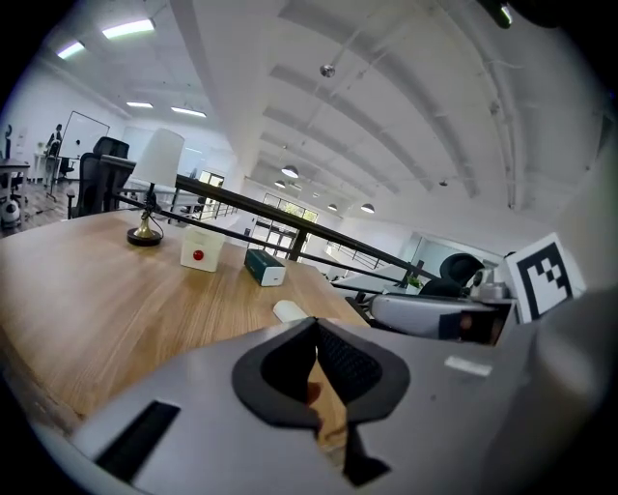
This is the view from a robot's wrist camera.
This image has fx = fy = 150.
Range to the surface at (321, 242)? 280.8 inches.
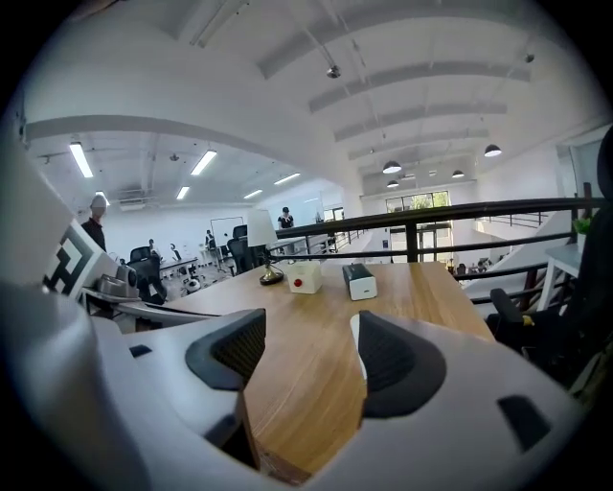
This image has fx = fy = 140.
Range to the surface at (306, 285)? 21.8 inches.
